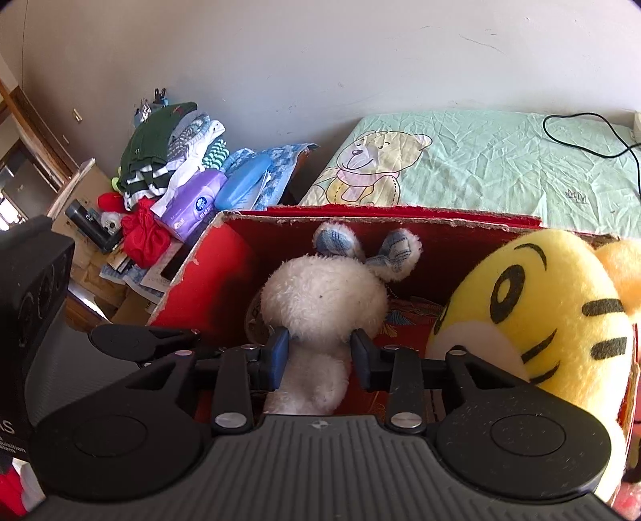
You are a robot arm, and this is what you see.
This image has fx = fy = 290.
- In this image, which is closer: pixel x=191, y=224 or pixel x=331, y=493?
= pixel x=331, y=493
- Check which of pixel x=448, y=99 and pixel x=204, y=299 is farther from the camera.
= pixel x=448, y=99
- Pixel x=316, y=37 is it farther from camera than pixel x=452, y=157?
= yep
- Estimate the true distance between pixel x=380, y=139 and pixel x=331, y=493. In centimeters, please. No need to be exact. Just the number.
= 51
